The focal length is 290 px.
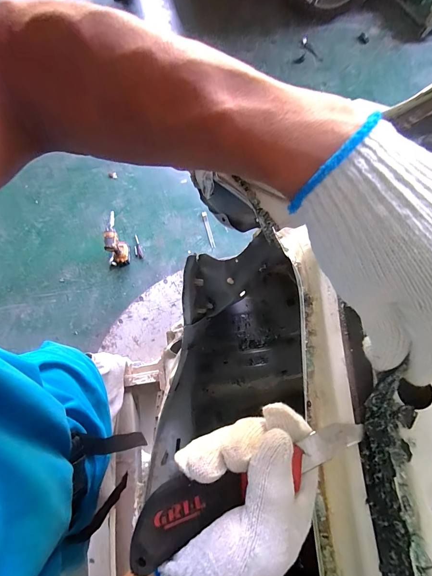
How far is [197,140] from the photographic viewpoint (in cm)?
17.7

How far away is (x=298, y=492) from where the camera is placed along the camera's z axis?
0.612ft

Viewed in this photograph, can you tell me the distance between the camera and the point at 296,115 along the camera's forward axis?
150mm

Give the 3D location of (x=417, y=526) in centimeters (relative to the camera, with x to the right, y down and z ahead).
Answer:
(13.1, 15.6, 17.9)

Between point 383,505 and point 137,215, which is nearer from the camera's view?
point 383,505

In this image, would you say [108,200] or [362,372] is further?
[108,200]

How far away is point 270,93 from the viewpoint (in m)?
0.155

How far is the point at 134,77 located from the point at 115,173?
1827 mm

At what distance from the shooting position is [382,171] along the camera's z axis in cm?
13.5

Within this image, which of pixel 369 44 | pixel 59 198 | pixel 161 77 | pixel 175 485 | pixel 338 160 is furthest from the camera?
pixel 369 44

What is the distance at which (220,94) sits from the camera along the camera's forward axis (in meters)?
0.156

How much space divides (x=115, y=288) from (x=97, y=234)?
1.156 feet

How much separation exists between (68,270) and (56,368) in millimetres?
1320

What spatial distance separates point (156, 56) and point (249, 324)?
702 millimetres

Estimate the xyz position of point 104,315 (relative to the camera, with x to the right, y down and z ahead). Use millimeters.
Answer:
(-608, 158, 1584)

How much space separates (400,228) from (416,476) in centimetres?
17.3

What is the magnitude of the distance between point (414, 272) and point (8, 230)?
2.025m

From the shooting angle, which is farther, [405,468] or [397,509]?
[405,468]

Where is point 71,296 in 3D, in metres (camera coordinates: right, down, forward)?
(-0.799, 0.059, 1.609)

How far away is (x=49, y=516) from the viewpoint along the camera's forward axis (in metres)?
0.256

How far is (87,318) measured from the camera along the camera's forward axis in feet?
5.171

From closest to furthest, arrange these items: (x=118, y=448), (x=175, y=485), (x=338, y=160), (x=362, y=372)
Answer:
(x=338, y=160)
(x=175, y=485)
(x=362, y=372)
(x=118, y=448)

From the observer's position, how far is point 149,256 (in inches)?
67.10
